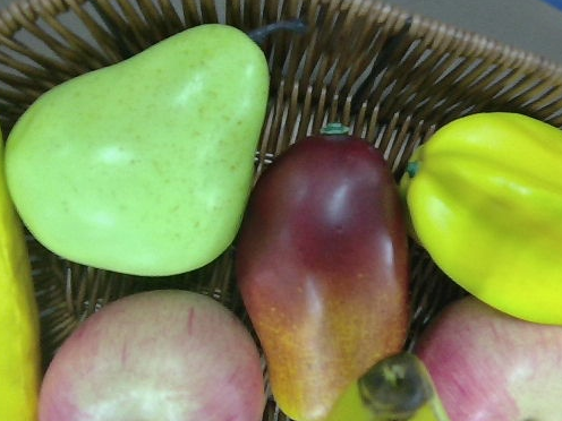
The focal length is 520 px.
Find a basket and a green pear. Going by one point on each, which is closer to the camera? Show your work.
Basket: pixel (376, 68), depth ≈ 19.7 cm
Green pear: pixel (130, 161), depth ≈ 15.1 cm
Compare the depths: 15.1 < 19.7
Closer: green pear
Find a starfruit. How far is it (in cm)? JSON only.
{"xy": [520, 213], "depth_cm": 18.0}
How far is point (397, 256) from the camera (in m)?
0.19
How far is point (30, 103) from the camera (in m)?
0.19
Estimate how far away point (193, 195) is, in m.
0.16
